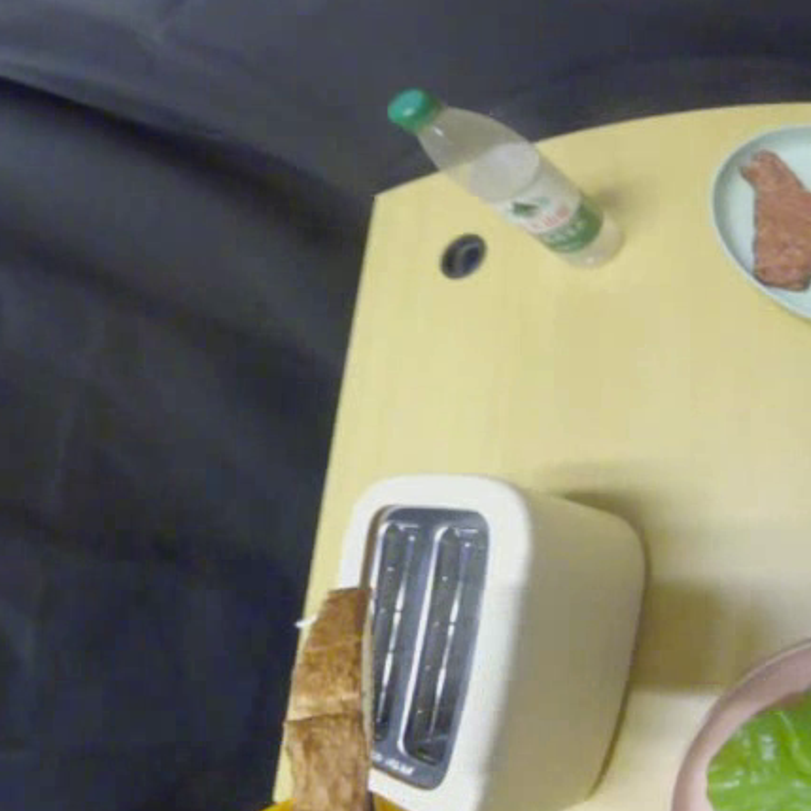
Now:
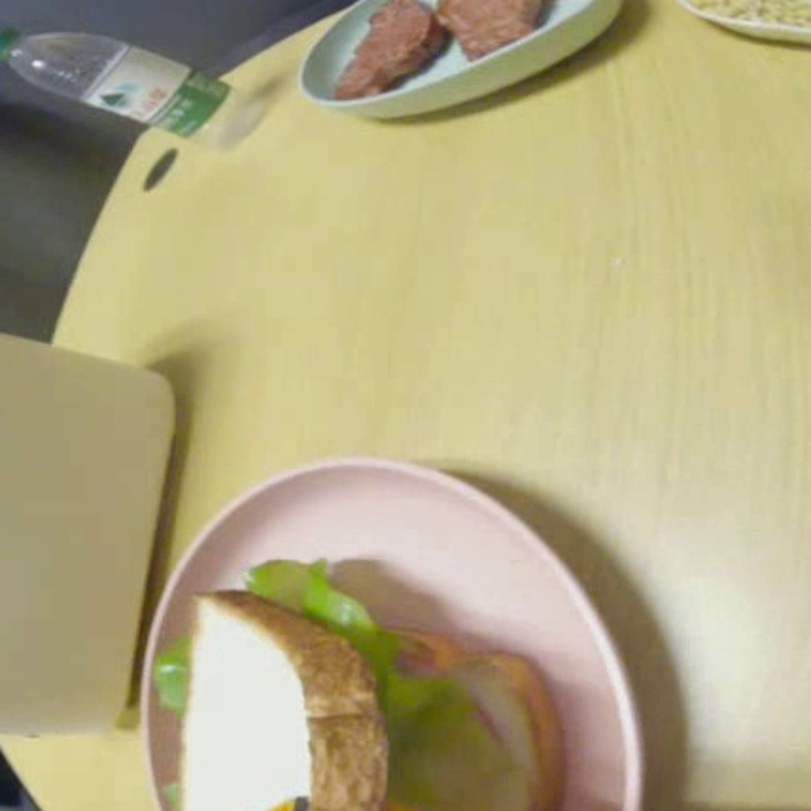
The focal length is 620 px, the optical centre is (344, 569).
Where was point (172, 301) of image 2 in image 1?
[565, 433]
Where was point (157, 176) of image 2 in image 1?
[461, 264]
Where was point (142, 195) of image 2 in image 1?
[443, 281]
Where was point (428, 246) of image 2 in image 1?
out of view
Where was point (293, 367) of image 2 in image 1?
[769, 538]
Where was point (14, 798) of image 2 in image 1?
out of view
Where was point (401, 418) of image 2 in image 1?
out of view
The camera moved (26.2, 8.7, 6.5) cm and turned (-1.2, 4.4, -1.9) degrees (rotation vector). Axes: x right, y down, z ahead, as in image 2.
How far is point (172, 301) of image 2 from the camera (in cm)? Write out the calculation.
Match in image 1: (565, 433)
Lens distortion: too large to triangulate
Depth: about 37.2 cm
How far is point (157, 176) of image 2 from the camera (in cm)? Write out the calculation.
Match in image 1: (461, 264)
Lens distortion: too large to triangulate
Depth: about 45.7 cm
